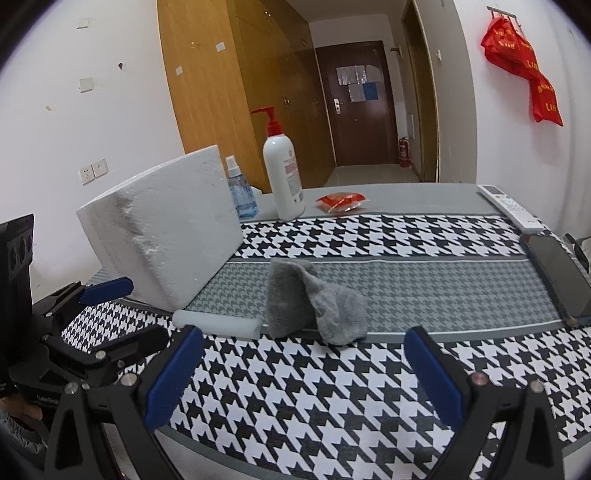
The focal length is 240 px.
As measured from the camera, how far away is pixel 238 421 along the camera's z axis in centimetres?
13.7

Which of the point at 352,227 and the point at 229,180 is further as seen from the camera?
the point at 229,180

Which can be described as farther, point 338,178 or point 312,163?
point 338,178

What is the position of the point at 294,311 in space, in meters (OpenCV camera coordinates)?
(-0.001, 0.058, 0.190)

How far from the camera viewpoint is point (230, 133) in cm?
142.3

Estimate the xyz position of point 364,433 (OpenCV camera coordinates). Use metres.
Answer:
(0.044, 0.123, 0.114)

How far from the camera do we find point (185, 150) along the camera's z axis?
157.0cm

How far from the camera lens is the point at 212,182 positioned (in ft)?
1.02

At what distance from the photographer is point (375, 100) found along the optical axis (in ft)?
10.13

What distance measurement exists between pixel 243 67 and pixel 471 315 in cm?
163.2

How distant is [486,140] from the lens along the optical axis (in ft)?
2.88

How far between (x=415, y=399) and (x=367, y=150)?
12.739 feet

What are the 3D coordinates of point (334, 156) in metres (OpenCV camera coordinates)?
(0.623, -1.355, 3.739)

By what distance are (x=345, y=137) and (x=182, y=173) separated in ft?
12.26

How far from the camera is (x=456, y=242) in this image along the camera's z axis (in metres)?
0.27

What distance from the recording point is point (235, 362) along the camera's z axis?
0.19 meters

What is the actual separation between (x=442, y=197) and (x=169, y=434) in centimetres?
51.9

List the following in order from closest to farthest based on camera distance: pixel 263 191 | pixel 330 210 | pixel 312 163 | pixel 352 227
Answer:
pixel 352 227, pixel 330 210, pixel 263 191, pixel 312 163

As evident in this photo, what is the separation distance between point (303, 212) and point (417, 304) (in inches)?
11.18

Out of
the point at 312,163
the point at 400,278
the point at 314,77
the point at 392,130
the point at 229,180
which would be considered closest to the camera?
the point at 400,278

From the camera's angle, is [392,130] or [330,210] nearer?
[330,210]

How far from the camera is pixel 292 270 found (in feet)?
0.56

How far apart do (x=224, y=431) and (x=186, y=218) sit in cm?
22.9
